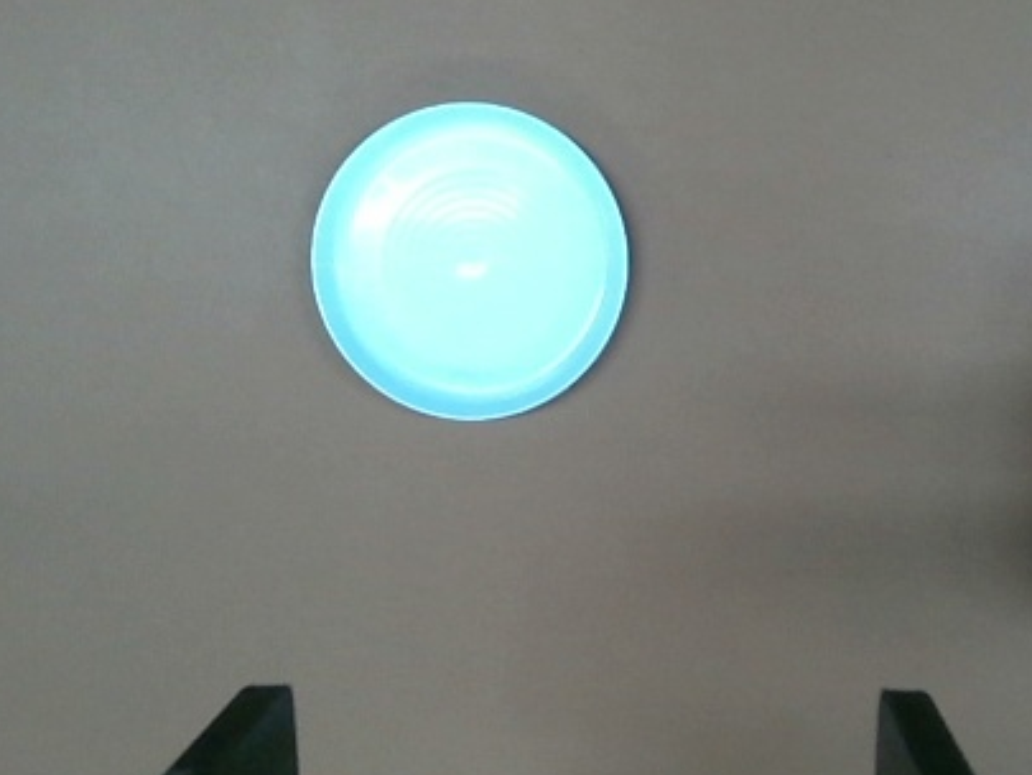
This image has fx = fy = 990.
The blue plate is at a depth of 58.8 cm.
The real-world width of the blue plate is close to 18.5 cm.
